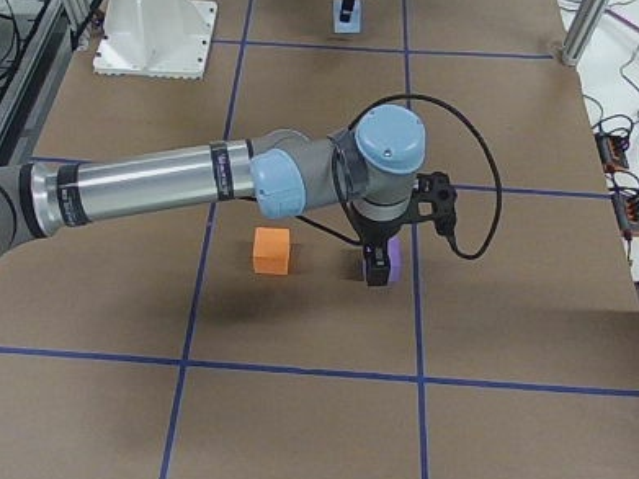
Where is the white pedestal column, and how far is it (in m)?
(151, 25), 1.364 m
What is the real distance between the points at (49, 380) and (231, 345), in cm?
30.4
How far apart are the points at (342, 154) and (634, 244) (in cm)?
91.4
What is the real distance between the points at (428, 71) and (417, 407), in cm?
78.8
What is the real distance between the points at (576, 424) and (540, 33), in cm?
94.4
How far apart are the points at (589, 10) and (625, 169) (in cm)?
36.6
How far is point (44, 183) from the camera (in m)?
0.73
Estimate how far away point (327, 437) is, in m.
0.95
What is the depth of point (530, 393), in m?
0.99
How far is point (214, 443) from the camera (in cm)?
94.8
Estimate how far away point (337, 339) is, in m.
1.05
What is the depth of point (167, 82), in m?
1.40
